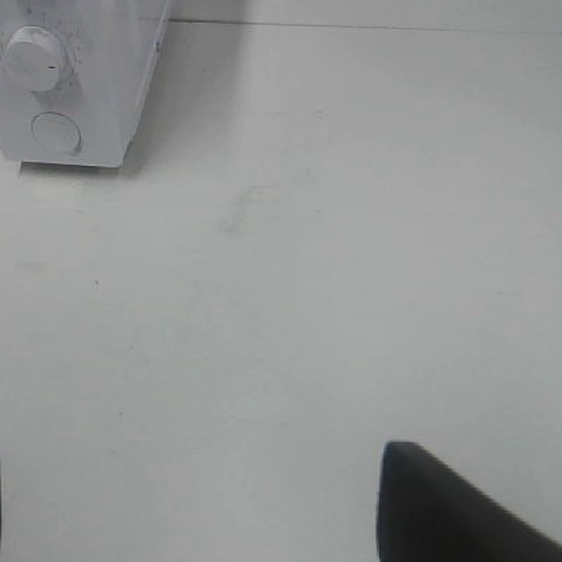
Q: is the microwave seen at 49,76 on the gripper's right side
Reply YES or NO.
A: NO
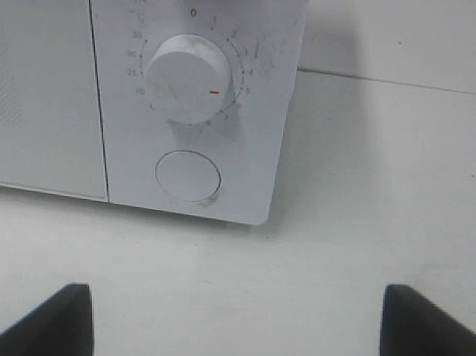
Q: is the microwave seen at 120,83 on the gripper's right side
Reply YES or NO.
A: NO
